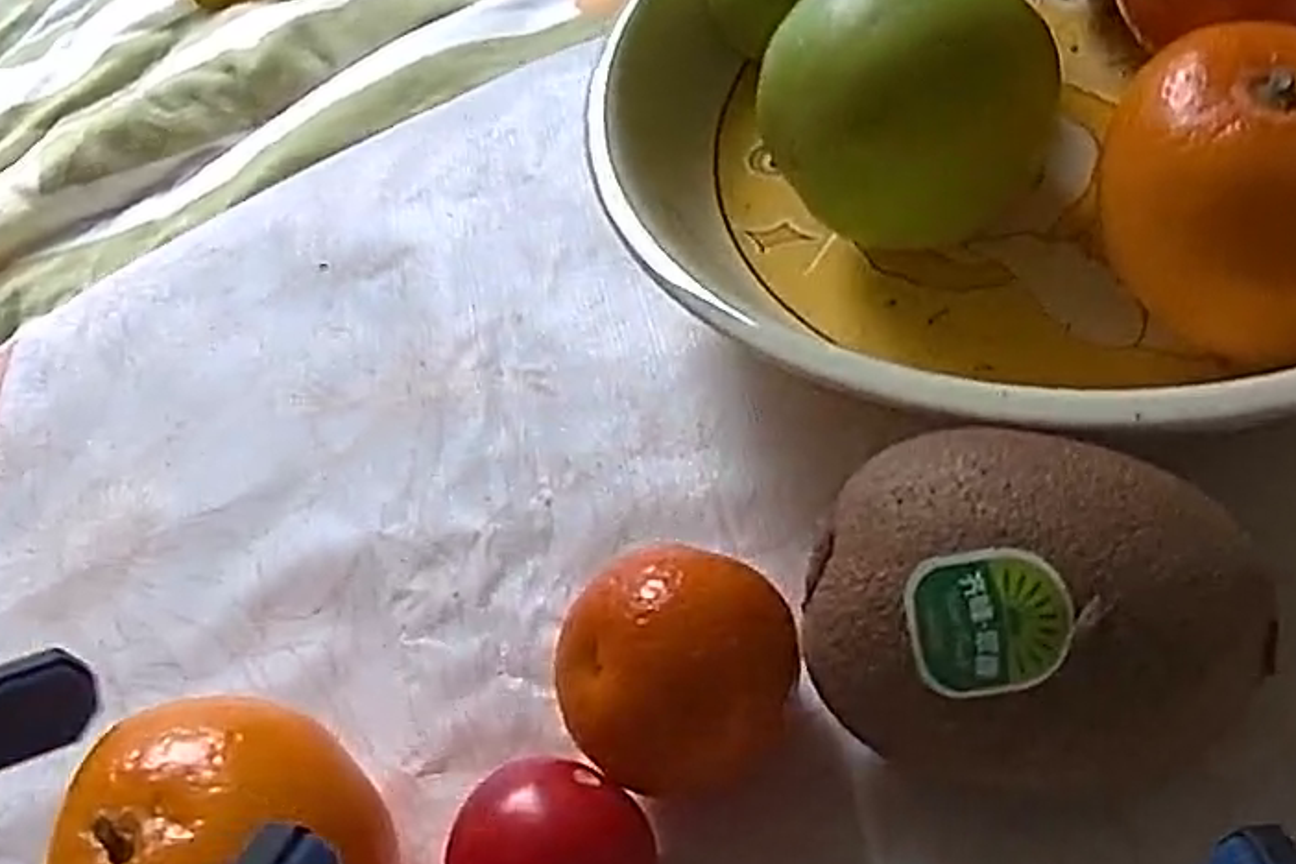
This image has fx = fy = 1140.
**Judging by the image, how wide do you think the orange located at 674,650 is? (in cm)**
3.4

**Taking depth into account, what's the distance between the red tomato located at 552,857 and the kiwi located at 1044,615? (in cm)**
7.3

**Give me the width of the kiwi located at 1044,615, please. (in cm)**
6.4

